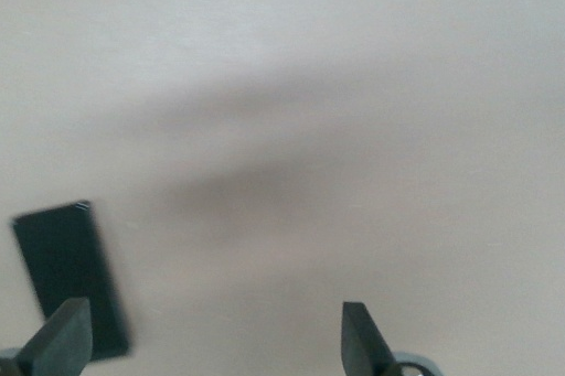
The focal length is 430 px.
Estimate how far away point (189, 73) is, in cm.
37.0
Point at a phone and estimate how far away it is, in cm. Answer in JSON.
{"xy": [59, 237], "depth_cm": 38.9}
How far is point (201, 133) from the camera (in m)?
0.381
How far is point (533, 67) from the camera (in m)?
0.384
